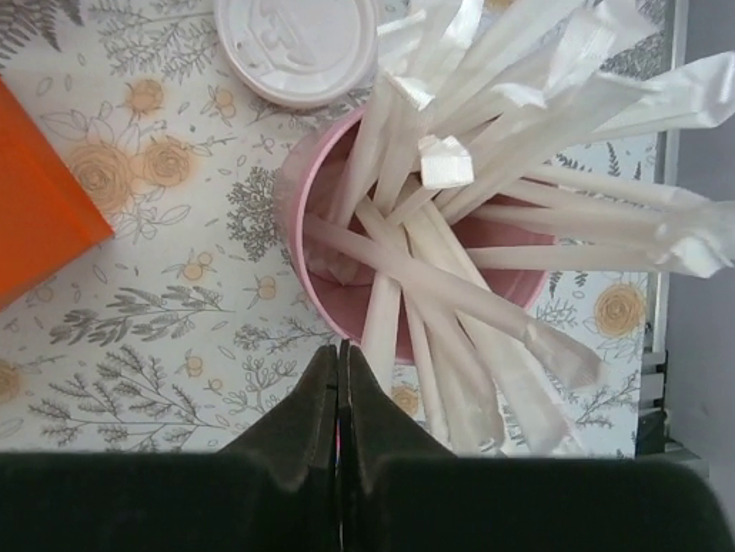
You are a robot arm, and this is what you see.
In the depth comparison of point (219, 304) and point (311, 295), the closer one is point (311, 295).
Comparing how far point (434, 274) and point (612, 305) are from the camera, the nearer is point (434, 274).
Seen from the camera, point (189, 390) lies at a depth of thirty-six centimetres.
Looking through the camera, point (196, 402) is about thirty-six centimetres away.
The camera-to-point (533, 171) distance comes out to twenty-one centimetres.
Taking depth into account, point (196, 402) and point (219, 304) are seven centimetres apart.
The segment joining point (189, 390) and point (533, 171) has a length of twenty-six centimetres.
